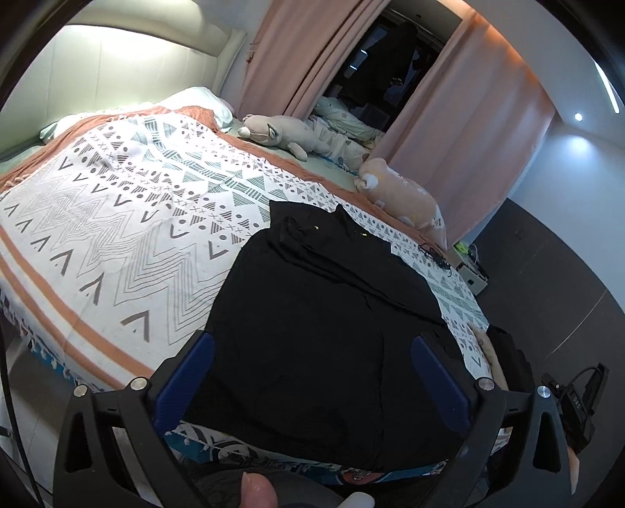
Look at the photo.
Looking through the camera, the spot at pixel (135, 291) is about 0.24 metres away.
Looking through the camera, the black garment at (313, 332) is about 0.34 metres away.
Looking through the camera, the spot at pixel (299, 86) is about 1.33 metres away.
Looking through the camera, the spot at pixel (240, 67) is about 1.27 metres away.
Looking through the camera, the spot at pixel (269, 228) is about 0.50 metres away.
Looking through the camera, the spot at pixel (412, 76) is about 1.65 metres away.
